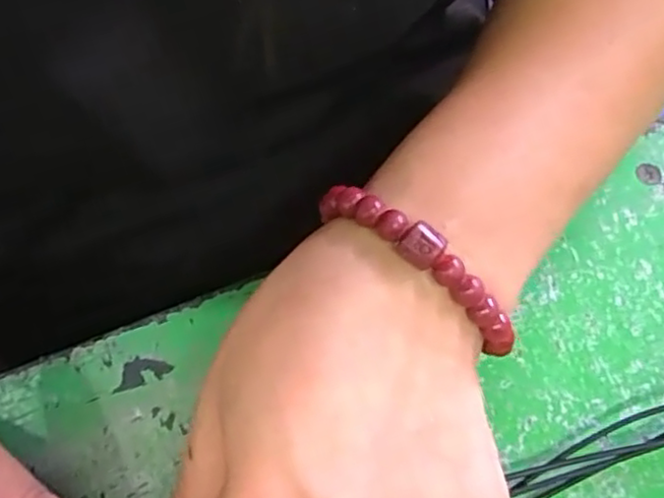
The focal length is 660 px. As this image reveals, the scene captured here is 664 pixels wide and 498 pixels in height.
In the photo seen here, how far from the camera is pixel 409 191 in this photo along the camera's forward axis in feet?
0.57

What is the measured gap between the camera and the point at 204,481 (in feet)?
0.59

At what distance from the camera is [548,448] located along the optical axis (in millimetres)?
213

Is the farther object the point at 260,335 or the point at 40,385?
the point at 40,385

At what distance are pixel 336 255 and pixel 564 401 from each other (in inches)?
3.96

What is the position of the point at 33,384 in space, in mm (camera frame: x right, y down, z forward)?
(-100, 45, 223)

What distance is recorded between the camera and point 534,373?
22.1 centimetres

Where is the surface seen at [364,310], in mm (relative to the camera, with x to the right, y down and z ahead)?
(8, 15, 162)

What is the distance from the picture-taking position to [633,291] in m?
0.23

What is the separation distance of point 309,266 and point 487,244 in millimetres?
47

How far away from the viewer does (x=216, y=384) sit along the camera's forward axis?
0.576 feet

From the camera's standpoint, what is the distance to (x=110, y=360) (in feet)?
0.74

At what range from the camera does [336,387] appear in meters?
0.15

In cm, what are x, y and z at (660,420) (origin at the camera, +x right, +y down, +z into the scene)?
(10.6, 5.5, 21.4)

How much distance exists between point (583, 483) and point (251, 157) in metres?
0.16

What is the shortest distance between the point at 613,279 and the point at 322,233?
119 millimetres

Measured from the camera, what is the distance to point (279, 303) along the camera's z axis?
0.551ft

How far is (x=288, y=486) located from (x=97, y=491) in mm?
94
